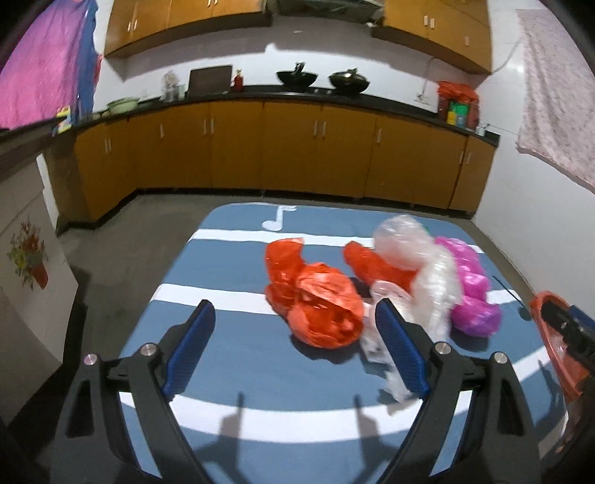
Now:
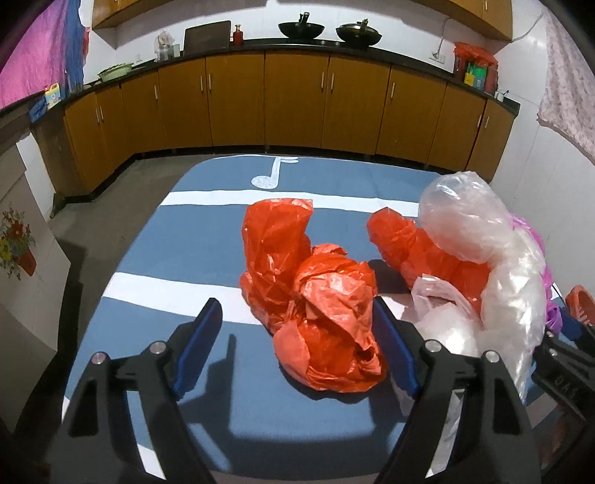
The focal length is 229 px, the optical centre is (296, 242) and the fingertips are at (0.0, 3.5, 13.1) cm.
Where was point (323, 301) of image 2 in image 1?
[313, 288]
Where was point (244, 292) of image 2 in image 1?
[268, 296]
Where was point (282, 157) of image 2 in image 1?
[282, 205]
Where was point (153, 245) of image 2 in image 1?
[193, 266]
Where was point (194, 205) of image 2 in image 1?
[220, 240]
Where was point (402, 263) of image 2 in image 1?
[364, 274]
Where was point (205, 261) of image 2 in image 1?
[235, 277]
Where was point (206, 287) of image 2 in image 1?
[237, 293]
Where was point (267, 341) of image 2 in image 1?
[283, 324]
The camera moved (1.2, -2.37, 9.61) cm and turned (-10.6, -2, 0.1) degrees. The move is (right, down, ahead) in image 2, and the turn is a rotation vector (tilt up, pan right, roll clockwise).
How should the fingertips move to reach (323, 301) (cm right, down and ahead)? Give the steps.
Same point in image 1: (313, 288)
Lens distortion: small
With the camera's turn undone = (313, 288) rotated by (10.6, 2, -0.1) degrees = (321, 245)
Disparity in y = 245 − 301 = -56 px
Pixels from centre = 245 − 242 = 3 px
Depth = (focal length × move down − pixels from centre × move ahead) / disparity = (229 × (-2.37) − 3 × 9.61) / (-56) = (-542.73 − 28.83) / (-56) = -571.56 / (-56) = 10.2 cm
Right of the camera = (x − centre x) × depth / focal length = (323 − 296) × 10.2 / 229 = 1.2 cm
Down from the camera = (y − centre y) × depth / focal length = (301 − 242) × 10.2 / 229 = 2.6 cm
From the fingertips = (right, down, depth) − fingertips = (1.2, 2.6, 10.2) − (0.0, 3.5, 13.1) = (1.2, -0.9, -2.9) cm
Would the fingertips close on that exact spot? maybe
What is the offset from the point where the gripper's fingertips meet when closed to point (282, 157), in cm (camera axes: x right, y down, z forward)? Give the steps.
Same point in image 1: (282, 205)
Lens distortion: small
With the camera's turn undone = (282, 205) rotated by (10.6, 2, -0.1) degrees = (289, 160)
Disparity in x = 289 − 282 = 7 px, too small to triangulate
Depth ≈ 32.1 cm
Right of the camera ≈ -2.1 cm
Down from the camera ≈ -12.6 cm
From the fingertips = (right, down, depth) − fingertips = (-2.1, -12.6, 32.1) − (0.0, 3.5, 13.1) = (-2.1, -16.1, 19.0) cm
Would the fingertips close on that exact spot? no
